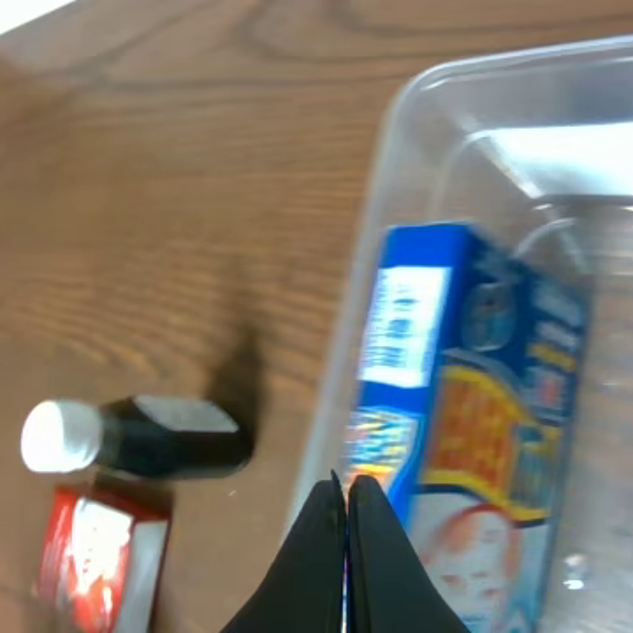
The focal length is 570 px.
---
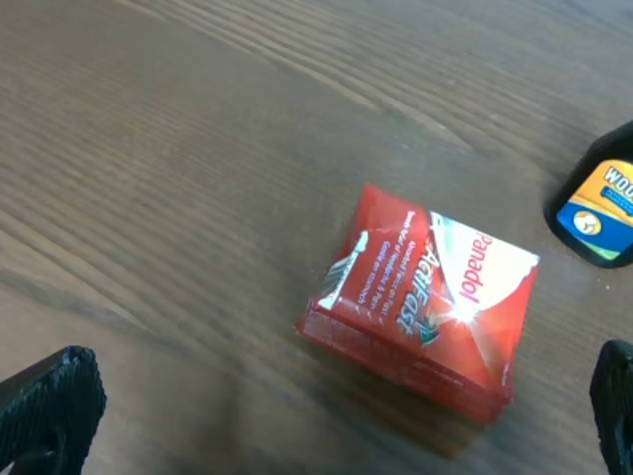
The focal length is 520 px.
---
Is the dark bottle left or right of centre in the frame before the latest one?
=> Left.
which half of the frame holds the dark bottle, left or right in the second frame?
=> Right.
